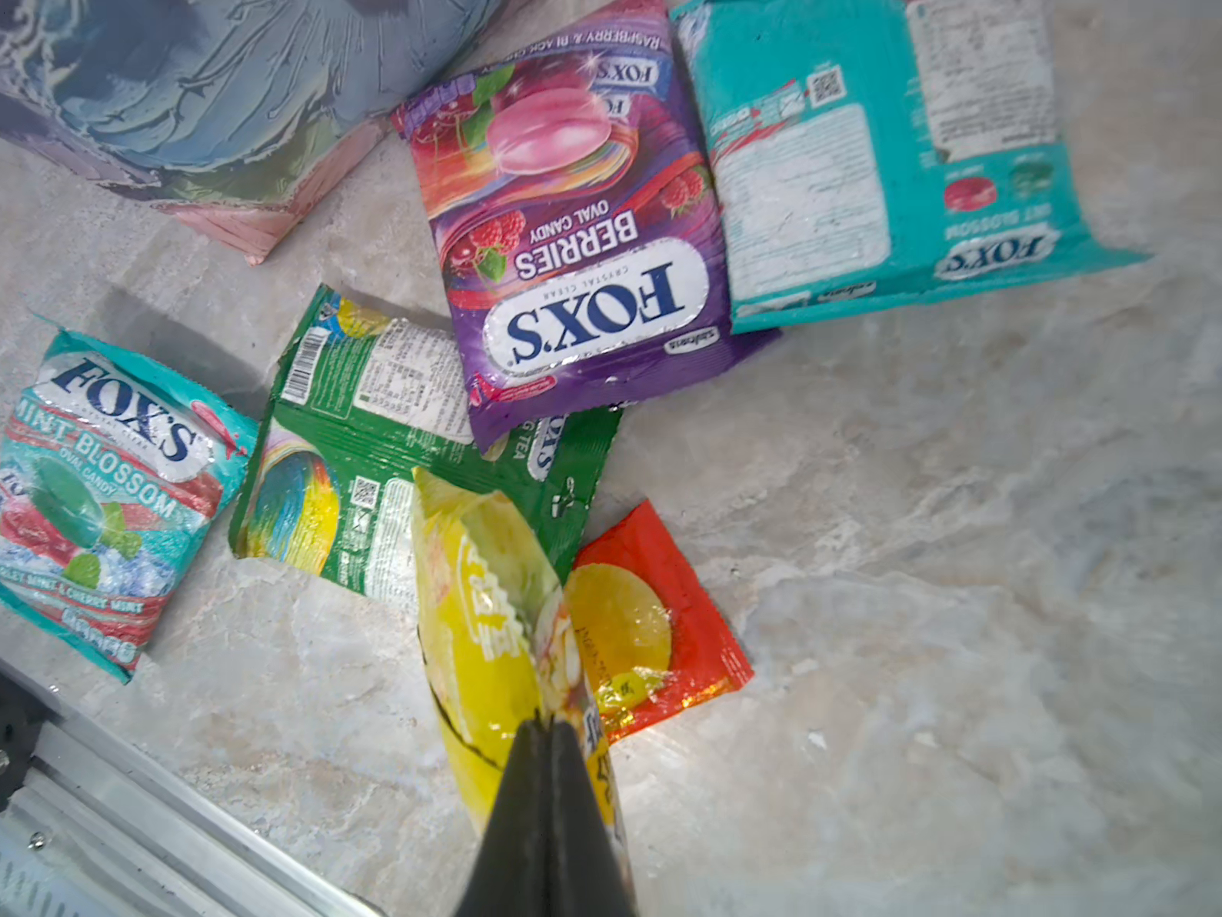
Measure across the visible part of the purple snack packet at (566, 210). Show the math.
Real size: about 15.1 cm
Endpoints: (514, 54), (630, 401)
Size in the image = sqrt((630 - 514)^2 + (401 - 54)^2) = 366 px
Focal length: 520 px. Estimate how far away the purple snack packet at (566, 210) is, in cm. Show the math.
Distance from the camera = focal length * real size / size in the image = 520 * 15.1 / 366 = 21.5 cm
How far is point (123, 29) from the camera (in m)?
0.136
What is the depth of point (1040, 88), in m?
0.189
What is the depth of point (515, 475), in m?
0.230
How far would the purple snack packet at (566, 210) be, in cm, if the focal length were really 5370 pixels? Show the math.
Distance from the camera = focal length * real size / size in the image = 5370 * 15.1 / 366 = 221.5 cm
